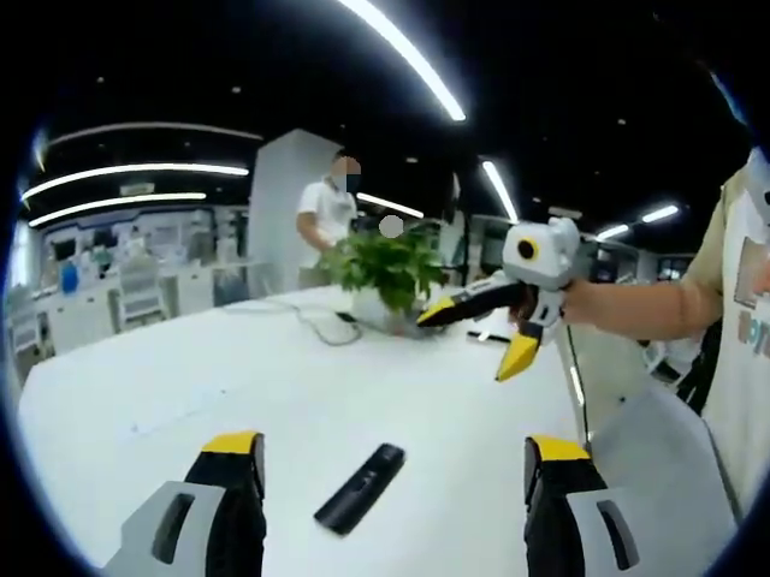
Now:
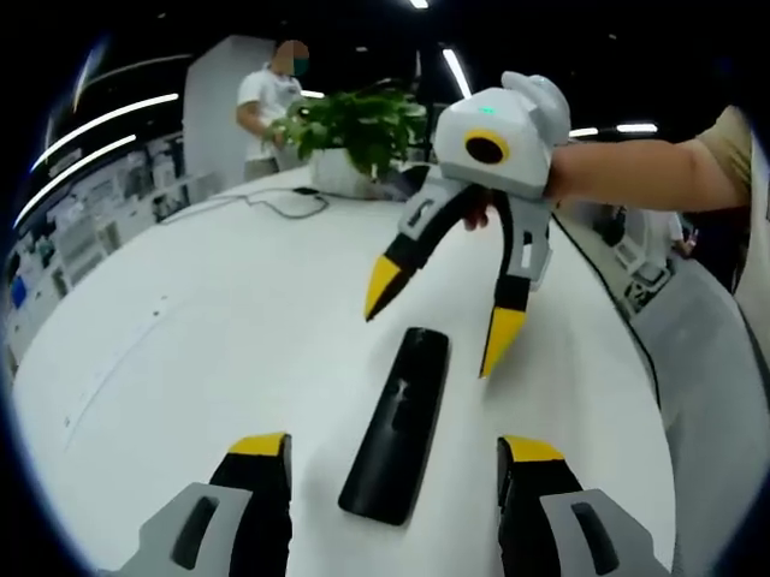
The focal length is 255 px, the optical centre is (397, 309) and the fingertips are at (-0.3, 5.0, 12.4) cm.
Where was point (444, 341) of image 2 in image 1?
[401, 454]
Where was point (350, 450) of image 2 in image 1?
[331, 496]
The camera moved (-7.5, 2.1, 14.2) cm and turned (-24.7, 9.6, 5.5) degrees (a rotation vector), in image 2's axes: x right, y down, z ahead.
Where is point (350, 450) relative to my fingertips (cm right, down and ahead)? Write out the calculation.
Match in image 1: (331, 496)
Lens distortion: too large to triangulate
Estimated depth ≈ 14.4 cm
Right of the camera ≈ -3.0 cm
Down from the camera ≈ 9.1 cm
Offset = (right, down, depth) - fingertips = (-3.0, 9.1, 14.4) - (-0.3, 5.0, 12.4) = (-2.7, 4.1, 2.0) cm
Is that point where the fingertips would close? no
